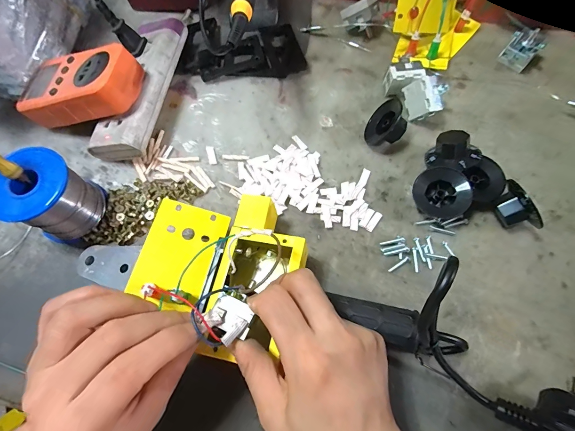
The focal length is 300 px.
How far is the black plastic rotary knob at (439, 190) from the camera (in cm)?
28.5
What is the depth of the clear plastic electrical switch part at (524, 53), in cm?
34.2
